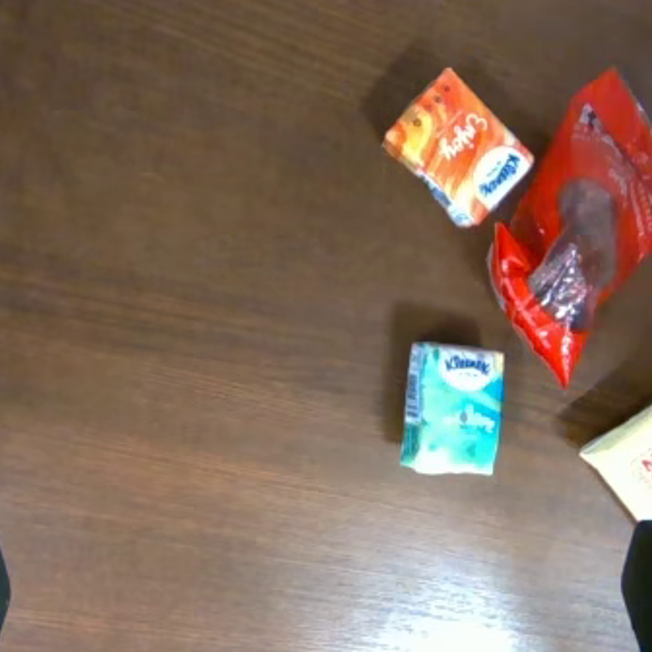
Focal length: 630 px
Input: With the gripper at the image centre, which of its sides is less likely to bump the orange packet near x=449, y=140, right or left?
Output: Left.
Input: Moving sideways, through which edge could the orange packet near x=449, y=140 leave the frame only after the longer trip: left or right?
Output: Left.
